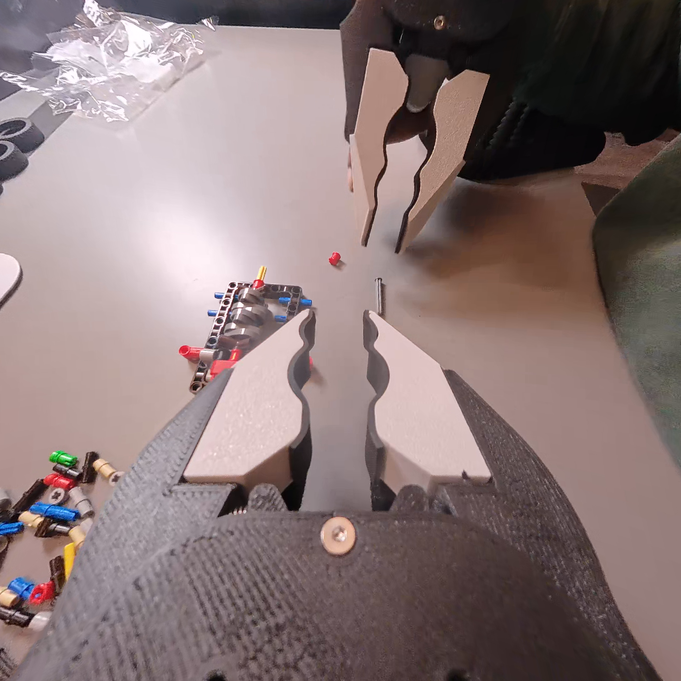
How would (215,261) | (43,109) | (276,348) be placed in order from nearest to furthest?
(276,348) → (215,261) → (43,109)

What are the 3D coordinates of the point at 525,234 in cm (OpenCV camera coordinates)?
(16.1, -9.2, 24.9)

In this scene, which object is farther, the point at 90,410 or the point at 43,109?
the point at 43,109

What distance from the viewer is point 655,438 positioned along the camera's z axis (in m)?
0.171

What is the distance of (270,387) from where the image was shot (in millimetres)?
87

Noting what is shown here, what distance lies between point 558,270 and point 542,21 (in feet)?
0.585

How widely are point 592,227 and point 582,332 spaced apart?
0.375 feet

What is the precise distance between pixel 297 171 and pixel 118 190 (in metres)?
0.173

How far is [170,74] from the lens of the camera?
0.371 meters

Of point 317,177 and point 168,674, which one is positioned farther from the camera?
point 317,177

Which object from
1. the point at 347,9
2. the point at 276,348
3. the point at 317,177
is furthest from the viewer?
the point at 347,9

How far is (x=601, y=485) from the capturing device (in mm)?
159

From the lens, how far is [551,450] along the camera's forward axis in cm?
16.7

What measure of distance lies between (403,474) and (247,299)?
14.6 cm

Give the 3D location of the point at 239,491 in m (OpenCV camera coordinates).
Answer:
(-0.022, 0.033, 0.062)

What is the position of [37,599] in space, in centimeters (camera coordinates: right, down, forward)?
(-13.7, 11.7, 12.9)

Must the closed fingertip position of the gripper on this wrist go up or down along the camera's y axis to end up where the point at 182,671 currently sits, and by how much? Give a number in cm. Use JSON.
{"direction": "down", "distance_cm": 5.7}

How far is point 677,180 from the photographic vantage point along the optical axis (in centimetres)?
17.9

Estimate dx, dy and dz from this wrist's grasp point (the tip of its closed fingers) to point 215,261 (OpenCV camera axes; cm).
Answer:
(-10.2, -5.0, 8.1)

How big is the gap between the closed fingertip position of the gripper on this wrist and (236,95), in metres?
0.386

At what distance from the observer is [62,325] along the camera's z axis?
20.5cm

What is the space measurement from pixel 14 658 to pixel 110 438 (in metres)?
0.093

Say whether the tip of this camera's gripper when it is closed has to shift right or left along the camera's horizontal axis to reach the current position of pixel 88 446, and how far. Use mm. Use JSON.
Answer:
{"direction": "left", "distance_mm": 147}

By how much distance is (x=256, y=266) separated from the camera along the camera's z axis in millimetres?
233

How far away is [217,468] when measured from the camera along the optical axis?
6.5 cm

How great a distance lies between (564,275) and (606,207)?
69 mm
